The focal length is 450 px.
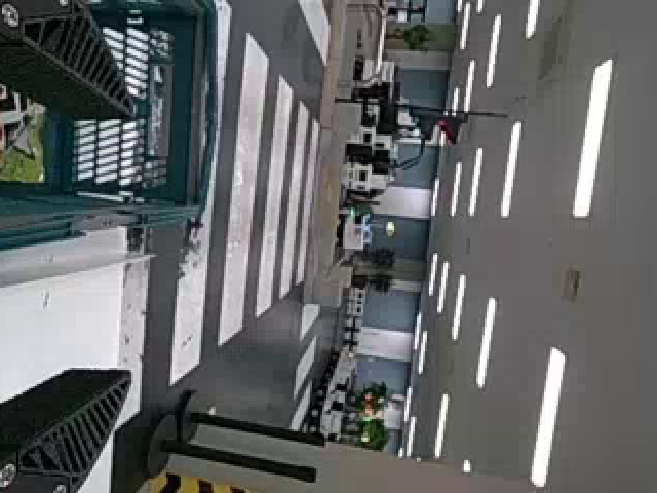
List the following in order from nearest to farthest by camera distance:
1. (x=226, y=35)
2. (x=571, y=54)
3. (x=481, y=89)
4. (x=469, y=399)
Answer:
(x=226, y=35), (x=571, y=54), (x=469, y=399), (x=481, y=89)

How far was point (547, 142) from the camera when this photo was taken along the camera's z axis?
16.300 ft

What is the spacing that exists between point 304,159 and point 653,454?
4195 mm

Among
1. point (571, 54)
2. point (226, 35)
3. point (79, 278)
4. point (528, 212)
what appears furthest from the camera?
point (528, 212)

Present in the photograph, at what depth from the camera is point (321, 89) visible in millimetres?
5971

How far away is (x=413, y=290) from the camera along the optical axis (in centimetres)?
1418.1

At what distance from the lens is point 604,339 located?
326.1 cm

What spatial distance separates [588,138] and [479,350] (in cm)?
376.8

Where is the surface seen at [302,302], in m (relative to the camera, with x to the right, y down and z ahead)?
(-0.402, 0.855, 6.745)

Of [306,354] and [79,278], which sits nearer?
[79,278]

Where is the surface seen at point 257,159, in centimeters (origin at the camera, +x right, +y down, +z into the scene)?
(-57.9, -70.7, 357.2)

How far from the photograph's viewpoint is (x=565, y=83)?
4651 millimetres

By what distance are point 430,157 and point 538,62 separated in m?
8.383

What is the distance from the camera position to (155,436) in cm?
228.9

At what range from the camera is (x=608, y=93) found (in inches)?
144.86

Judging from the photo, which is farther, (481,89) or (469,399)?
(481,89)

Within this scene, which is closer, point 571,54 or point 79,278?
point 79,278

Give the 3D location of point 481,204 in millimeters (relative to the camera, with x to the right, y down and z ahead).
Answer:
(2618, -728, 7868)

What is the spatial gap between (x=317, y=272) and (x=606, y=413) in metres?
4.476

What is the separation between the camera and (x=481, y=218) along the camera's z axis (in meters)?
7.729

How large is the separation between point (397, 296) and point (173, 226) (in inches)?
490.69

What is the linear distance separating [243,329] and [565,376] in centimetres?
270.4

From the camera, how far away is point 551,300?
14.155 ft
